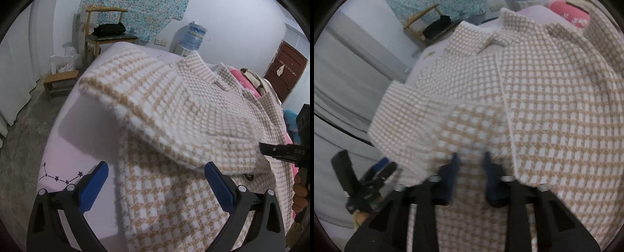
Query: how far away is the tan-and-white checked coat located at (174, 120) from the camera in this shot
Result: 143 millimeters.
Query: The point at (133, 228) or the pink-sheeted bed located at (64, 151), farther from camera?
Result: The pink-sheeted bed located at (64, 151).
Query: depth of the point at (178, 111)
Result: 161 millimeters.
